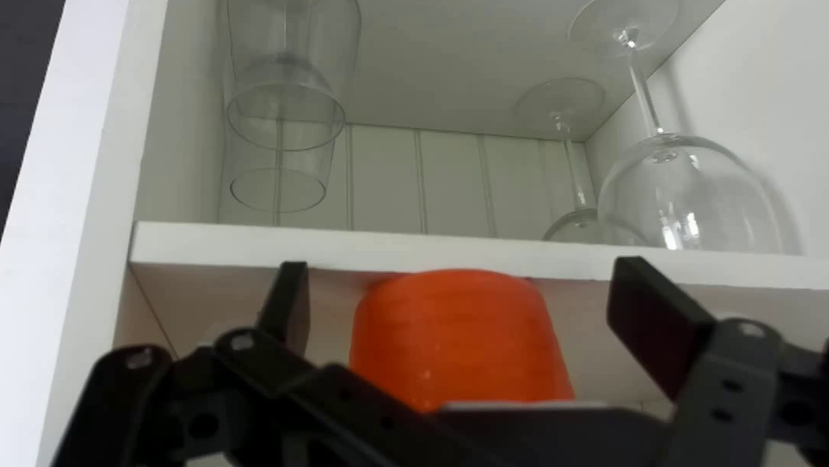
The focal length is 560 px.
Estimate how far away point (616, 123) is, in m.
0.504
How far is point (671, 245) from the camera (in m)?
0.334
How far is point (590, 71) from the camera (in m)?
0.463
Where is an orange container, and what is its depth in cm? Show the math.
Pixel: (452, 329)
Endpoints: (351, 347), (553, 331)
Span in pixels = √((553 - 351)² + (347 - 331)²) = 203 px
Physical span ≈ 5.8 cm
Distance from the camera = focal length × physical span / span in pixels = 560 × 5.8 / 203 = 16.0 cm
